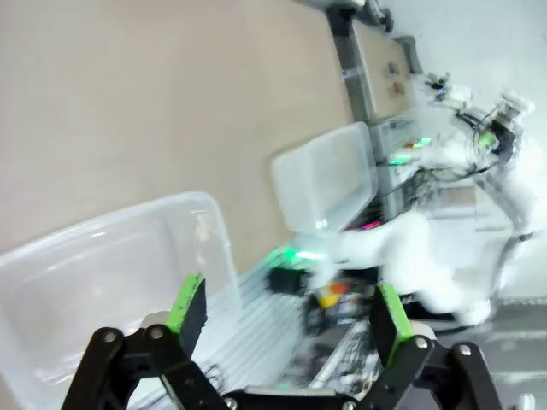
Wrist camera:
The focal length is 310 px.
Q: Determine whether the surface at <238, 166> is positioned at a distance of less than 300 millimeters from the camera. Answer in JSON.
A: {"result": false}
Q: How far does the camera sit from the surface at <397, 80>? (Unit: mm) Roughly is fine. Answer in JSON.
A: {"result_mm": 2246}
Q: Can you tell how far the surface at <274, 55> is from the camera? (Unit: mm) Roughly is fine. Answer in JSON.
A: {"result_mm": 686}
